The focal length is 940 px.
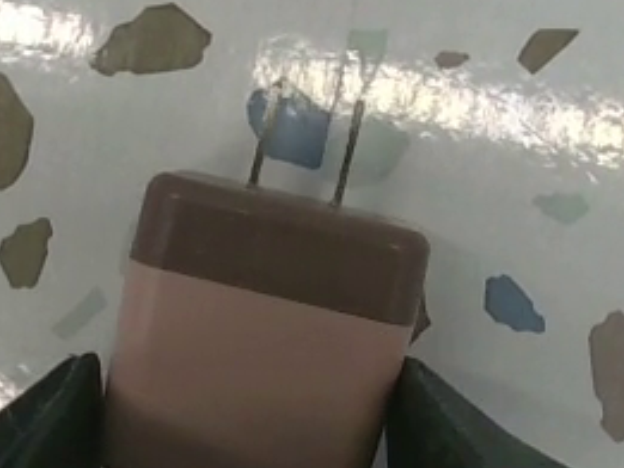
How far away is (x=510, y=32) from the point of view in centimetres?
15.3

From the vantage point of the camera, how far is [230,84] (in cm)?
15.3

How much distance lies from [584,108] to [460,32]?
23 mm

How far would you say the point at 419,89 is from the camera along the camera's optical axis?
0.503 ft

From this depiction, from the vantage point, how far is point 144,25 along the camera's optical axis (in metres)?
0.153

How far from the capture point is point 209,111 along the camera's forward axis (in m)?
0.153

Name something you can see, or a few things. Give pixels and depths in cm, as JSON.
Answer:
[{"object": "brown-and-tan plug", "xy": [271, 340], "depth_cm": 12.9}]

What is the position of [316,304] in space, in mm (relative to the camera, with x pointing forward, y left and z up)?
(129, 0, -10)

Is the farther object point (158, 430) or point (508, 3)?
point (508, 3)

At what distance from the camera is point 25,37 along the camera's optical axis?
15.3cm

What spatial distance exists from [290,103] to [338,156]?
1.1 centimetres

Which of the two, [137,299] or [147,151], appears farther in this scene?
[147,151]

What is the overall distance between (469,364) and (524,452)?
0.171 feet

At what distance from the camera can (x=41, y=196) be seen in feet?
0.506

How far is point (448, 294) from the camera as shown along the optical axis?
0.509 ft

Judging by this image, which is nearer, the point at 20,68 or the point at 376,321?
the point at 376,321

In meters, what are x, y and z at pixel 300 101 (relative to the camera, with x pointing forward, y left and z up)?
(0.153, 0.002, 0.021)
